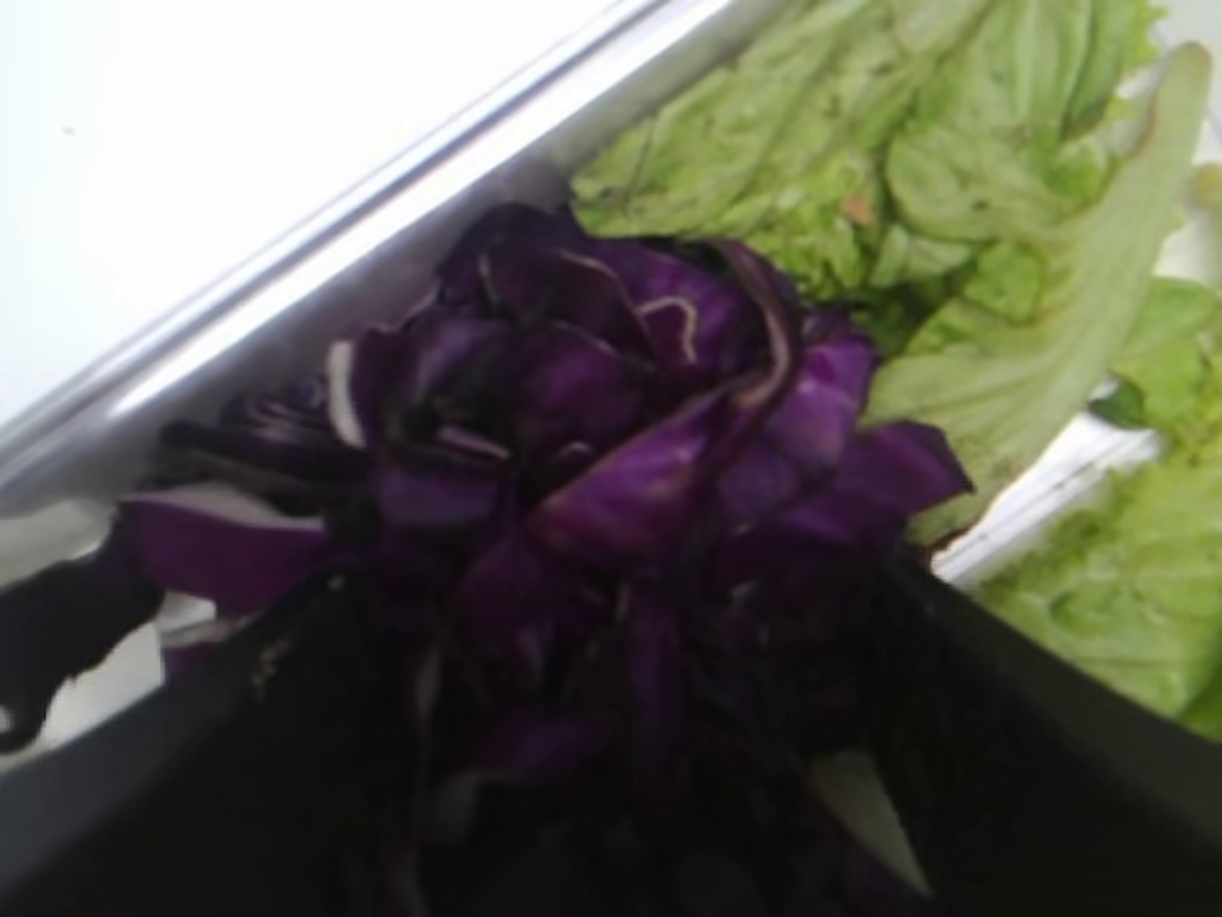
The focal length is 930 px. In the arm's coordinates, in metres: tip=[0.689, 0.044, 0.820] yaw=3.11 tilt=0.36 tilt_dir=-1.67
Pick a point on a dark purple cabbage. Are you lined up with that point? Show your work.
Dark purple cabbage: pixel (611, 438)
Going straight down, the gripper lands at: (620, 624)
Offset right in the picture ≈ -0.001 m
Offset up in the picture ≈ 0.024 m
Picture right, in the arm's axes = (cos(yaw), sin(yaw)) = (cos(3.11), sin(3.11)) = (-1.000, 0.032)
Picture up, in the arm's axes = (-sin(yaw), cos(yaw)) = (-0.032, -1.000)
Move = offset right × picture right + offset up × picture up = -0.001 × (-1.000, 0.032) + 0.024 × (-0.032, -1.000) = (0.000, -0.024) m
New position = tip + move = (0.689, 0.044) + (0.000, -0.024) = (0.689, 0.020) m
Length of the move = √(0.000² + (-0.024)²) = 0.024 m
Lined up (within 0.02 m)? 0.024 ≥ 0.02, so no
